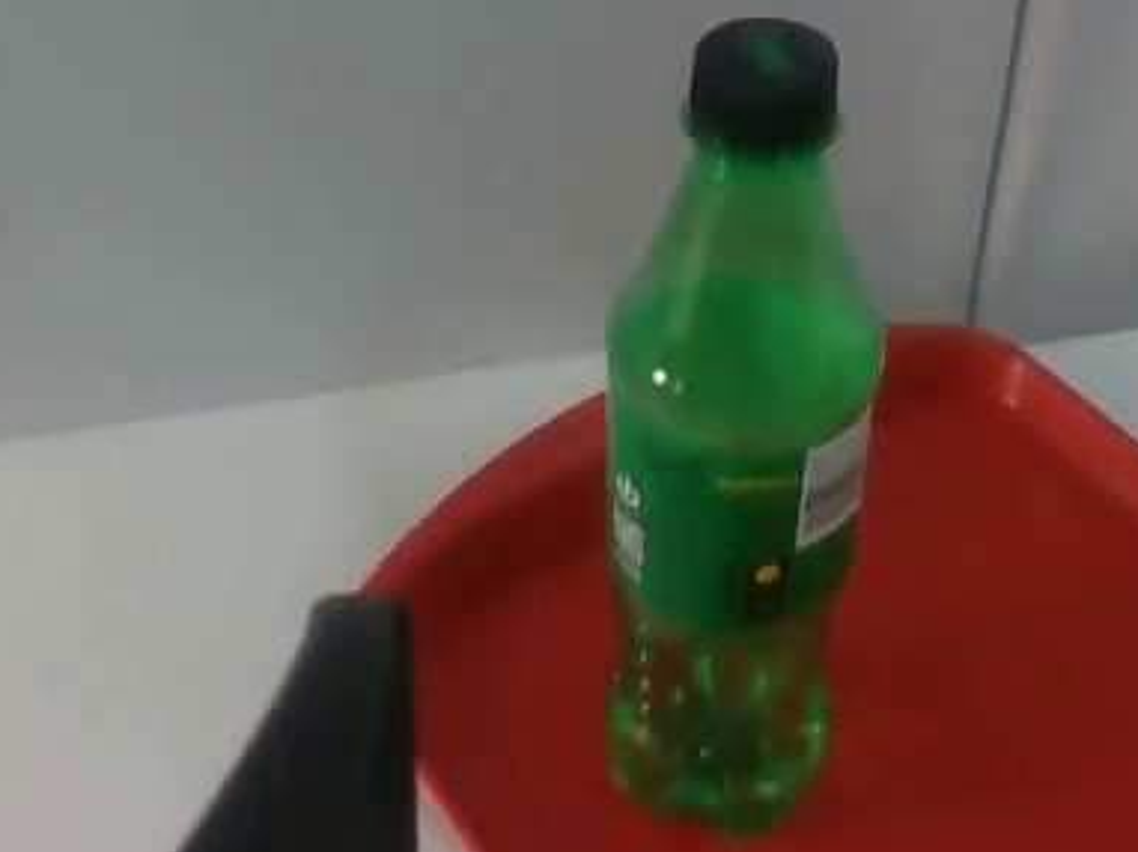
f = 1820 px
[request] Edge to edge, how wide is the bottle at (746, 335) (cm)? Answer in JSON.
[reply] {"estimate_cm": 5.6}
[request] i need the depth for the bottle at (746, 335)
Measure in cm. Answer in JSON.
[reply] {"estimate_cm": 38.7}
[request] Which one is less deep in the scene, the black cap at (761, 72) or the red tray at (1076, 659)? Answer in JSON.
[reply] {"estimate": "black cap"}
